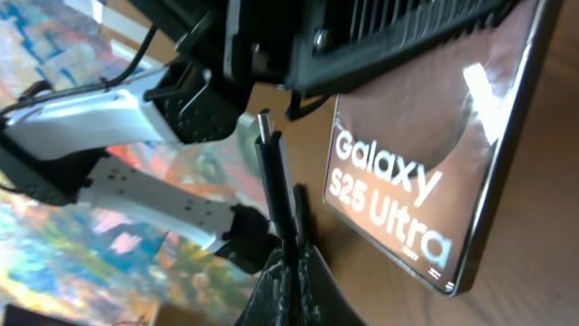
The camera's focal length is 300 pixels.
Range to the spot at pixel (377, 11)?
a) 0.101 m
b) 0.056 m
a
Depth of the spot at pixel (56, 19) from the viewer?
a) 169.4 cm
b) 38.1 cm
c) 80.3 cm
c
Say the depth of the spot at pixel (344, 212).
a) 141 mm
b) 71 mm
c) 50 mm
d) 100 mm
a
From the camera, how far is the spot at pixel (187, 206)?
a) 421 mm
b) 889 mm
a
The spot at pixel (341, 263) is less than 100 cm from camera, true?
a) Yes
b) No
a
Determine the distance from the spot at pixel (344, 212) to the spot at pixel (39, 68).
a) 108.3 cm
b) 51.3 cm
a
